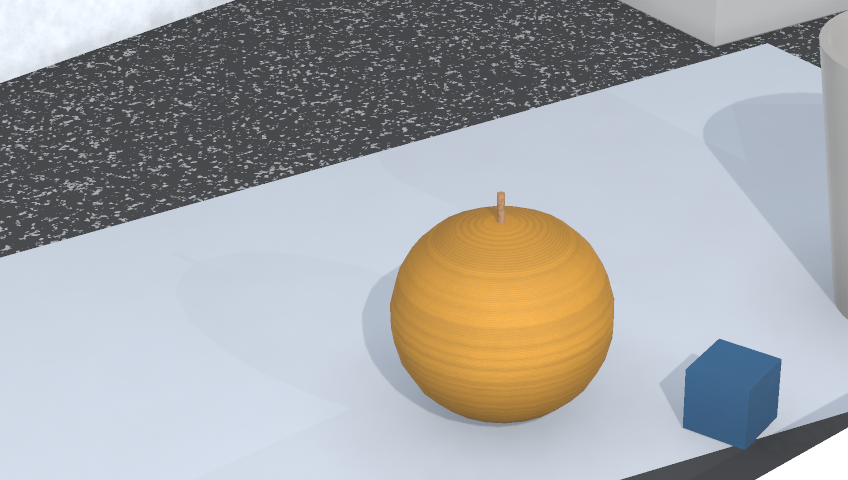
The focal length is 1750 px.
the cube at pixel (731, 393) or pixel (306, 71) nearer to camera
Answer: cube at pixel (731, 393)
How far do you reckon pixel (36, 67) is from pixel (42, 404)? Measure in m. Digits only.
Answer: 2.71
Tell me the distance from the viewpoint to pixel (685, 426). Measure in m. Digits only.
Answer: 0.56
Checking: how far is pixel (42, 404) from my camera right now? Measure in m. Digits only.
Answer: 0.59
